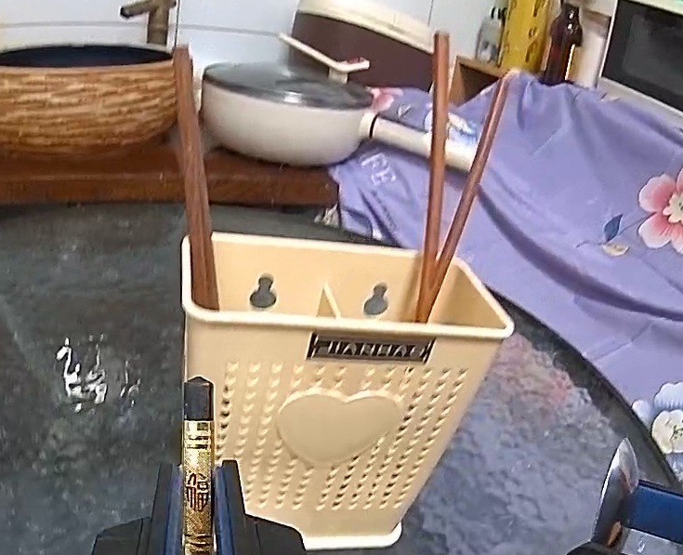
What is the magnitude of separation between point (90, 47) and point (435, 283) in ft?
3.172

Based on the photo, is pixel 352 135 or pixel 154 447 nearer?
pixel 154 447

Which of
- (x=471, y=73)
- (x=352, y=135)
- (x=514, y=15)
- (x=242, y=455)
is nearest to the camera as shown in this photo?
(x=242, y=455)

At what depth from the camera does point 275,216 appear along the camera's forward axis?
0.718 meters

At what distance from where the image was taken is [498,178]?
0.903 m

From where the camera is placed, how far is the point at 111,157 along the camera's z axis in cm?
80.2

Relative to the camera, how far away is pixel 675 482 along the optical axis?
1.382 ft

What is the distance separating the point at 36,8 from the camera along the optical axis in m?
0.952

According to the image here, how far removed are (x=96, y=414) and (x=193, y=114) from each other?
0.225 metres

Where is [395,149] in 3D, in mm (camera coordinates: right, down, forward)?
(93, -207, 915)

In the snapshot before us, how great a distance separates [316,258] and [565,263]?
0.667 meters

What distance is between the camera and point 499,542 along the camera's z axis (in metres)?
0.336

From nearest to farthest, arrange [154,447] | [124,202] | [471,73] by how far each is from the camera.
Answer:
[154,447], [124,202], [471,73]

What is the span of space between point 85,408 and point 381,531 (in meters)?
0.214

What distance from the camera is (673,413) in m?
0.683

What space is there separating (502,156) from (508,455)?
2.142ft

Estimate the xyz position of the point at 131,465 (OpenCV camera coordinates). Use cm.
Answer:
(-12.7, 11.7, 32.2)

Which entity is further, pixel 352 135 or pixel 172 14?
pixel 172 14

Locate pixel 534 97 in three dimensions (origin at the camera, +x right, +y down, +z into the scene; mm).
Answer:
(423, -378, 1123)

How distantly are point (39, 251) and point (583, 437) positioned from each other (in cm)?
55.1

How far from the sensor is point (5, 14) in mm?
927

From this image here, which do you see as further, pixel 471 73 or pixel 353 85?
pixel 471 73

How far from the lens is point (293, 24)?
3.621 ft
